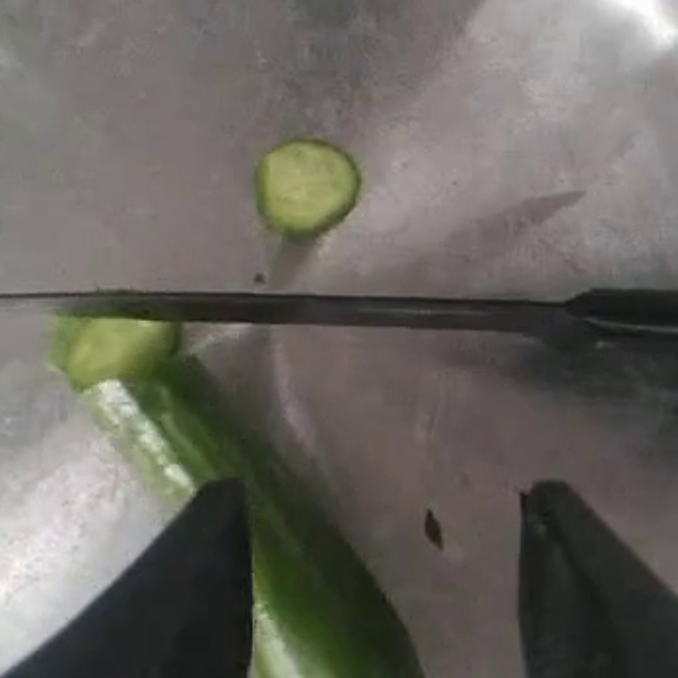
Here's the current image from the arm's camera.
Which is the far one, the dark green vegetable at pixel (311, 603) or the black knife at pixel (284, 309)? Farther: the black knife
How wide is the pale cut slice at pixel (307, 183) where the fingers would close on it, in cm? I'd put it at 2.3 centimetres.
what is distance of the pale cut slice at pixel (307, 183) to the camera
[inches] Roughly 8.3 inches.
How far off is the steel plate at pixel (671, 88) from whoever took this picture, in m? Approximately 0.229 metres.
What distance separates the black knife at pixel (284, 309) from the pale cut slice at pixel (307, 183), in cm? Roughly 2.8 centimetres in a straight line.
